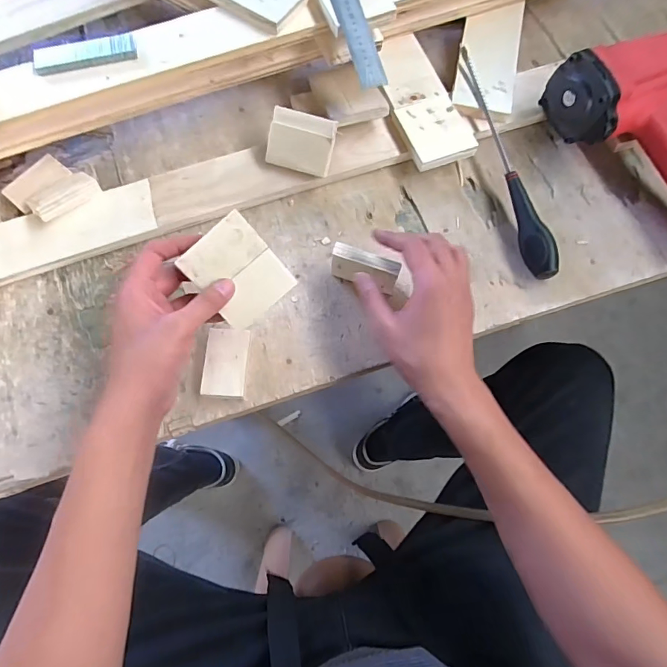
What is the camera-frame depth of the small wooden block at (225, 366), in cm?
47.6
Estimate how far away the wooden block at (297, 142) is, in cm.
51.7
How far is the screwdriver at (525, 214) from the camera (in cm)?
52.5
